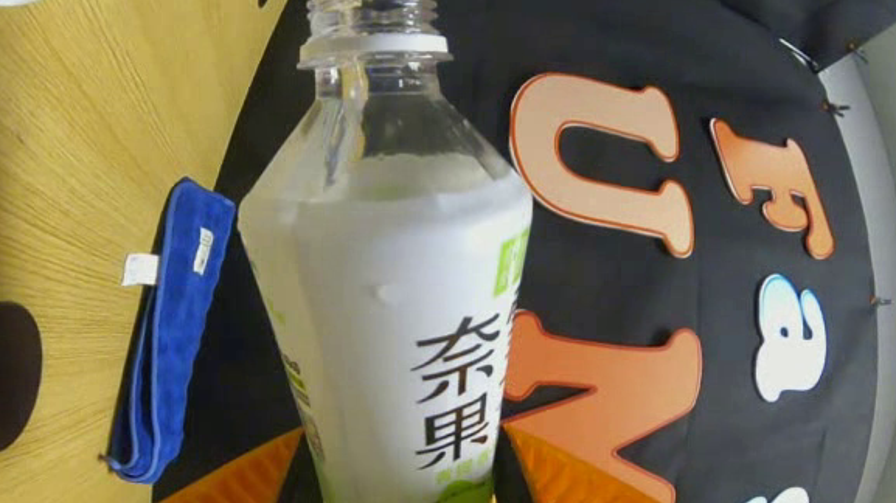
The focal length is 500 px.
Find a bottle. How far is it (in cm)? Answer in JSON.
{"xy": [387, 208], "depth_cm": 7.2}
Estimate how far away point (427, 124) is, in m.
0.083
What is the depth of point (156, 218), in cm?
41.4
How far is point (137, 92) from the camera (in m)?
0.322
